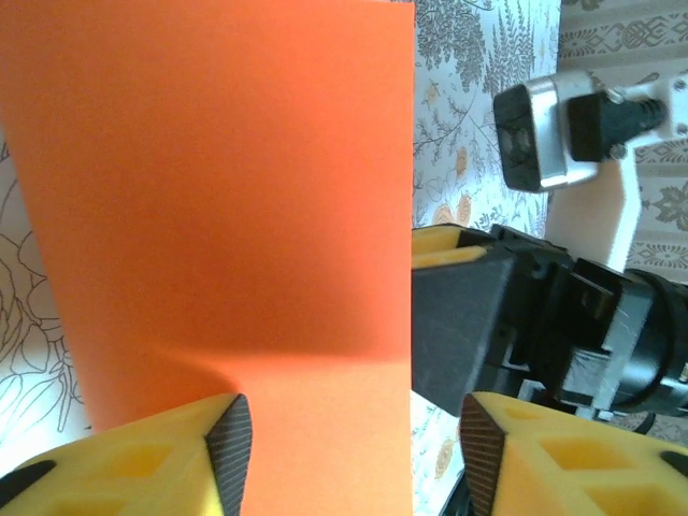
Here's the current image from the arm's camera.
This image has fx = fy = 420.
Checking: how far is the paper at (215, 194) from my camera right now?
(a) 37 millimetres
(b) 79 millimetres
(c) 8 millimetres
(d) 17 millimetres
Answer: (b) 79 millimetres
Which is the closer of the two, pixel (615, 186) or pixel (204, 334)?
(a) pixel (204, 334)
(b) pixel (615, 186)
Answer: (a) pixel (204, 334)
Pixel (501, 109) nearer to the lens than pixel (140, 277)?
(a) No
(b) Yes
Answer: (a) No
